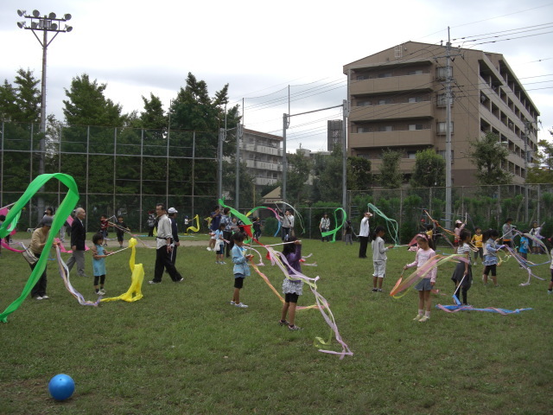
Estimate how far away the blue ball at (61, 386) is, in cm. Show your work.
Opposite edges: (61, 373), (61, 401)
Real size ~ 28.9 cm
Apparent size = 401 - 373 = 28 px
Focal length ~ 480 px
Depth = focal length * real size / apparent size = 480 * 28.9 / 28 = 495.4 cm
